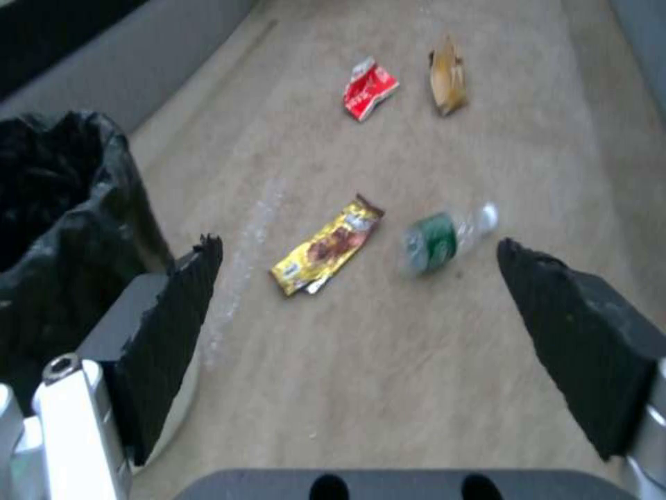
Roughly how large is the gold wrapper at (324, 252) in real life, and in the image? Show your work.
Actual size ≈ 20.5 cm
Edges: (282, 289), (377, 208)
Size in the image = sqrt((377 - 282)^2 + (289 - 208)^2) = 125 px
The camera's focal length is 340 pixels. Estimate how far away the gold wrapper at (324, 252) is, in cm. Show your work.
Depth = focal length * actual size / size in the image = 340 * 20.5 / 125 = 55.8 cm
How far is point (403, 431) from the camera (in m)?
0.414
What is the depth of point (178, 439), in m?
0.447
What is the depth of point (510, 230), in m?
0.569
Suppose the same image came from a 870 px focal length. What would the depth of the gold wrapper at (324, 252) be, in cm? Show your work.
Depth = focal length * actual size / size in the image = 870 * 20.5 / 125 = 142.7 cm
